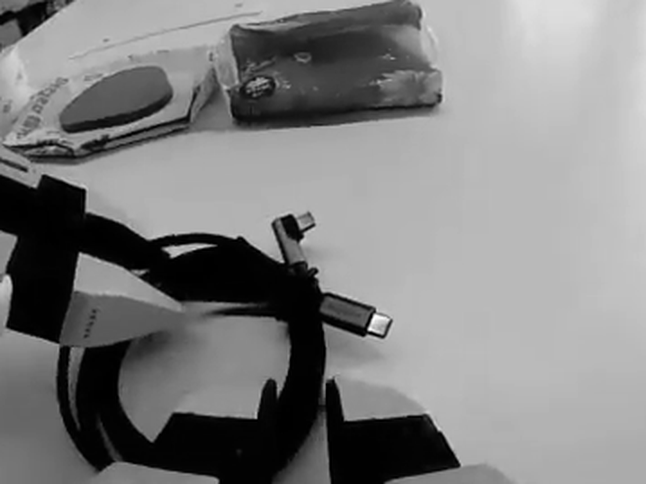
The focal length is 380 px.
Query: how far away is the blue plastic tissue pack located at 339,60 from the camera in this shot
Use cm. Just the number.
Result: 22.8
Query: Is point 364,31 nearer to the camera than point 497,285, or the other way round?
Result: point 497,285
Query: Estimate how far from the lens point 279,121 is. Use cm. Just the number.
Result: 23.2
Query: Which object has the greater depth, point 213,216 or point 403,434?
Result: point 213,216
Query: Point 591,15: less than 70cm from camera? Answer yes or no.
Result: Yes.
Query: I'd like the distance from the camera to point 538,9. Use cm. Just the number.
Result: 34.0
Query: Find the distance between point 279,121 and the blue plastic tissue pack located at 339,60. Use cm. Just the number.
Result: 5.7
